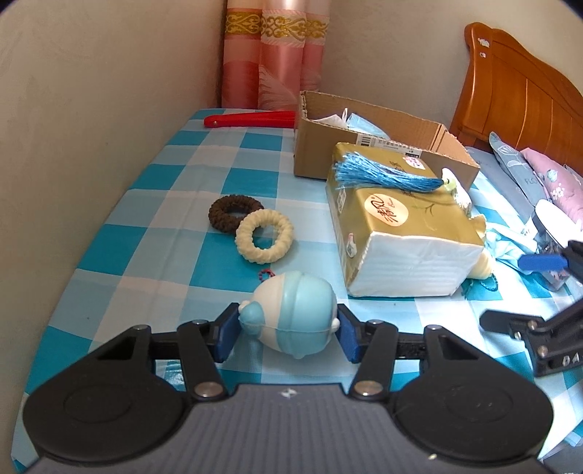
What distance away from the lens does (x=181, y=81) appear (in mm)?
343

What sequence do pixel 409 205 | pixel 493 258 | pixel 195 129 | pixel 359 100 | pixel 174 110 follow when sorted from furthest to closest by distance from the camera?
pixel 359 100, pixel 195 129, pixel 174 110, pixel 493 258, pixel 409 205

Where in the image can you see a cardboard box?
[364,153]

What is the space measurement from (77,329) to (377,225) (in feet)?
0.686

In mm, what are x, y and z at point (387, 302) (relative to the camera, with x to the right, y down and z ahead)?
(73, 41, 186)

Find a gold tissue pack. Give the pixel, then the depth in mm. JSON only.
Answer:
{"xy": [401, 233], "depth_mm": 150}

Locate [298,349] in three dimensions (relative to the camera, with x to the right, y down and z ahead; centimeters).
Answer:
(0.5, 5.2, 12.9)

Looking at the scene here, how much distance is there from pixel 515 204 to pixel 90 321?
1004mm

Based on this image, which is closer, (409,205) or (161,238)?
(409,205)

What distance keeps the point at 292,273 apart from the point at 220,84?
61.8 centimetres

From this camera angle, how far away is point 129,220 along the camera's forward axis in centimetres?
22.1

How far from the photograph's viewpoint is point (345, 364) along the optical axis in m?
0.149

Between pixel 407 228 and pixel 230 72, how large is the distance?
1.880ft

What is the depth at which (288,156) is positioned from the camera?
33.3 cm

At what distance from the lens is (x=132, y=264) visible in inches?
7.29

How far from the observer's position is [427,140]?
36.8 centimetres

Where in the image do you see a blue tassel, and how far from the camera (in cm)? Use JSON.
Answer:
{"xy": [383, 177], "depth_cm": 18.3}

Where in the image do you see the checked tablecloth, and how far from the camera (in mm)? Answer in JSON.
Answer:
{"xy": [153, 233], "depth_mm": 212}

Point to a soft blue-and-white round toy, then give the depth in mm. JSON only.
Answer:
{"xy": [295, 314], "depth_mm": 126}

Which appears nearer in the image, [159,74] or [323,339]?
[323,339]

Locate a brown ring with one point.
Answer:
(233, 213)

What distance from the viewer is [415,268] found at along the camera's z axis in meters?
0.167

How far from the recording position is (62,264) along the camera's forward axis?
6.21 inches
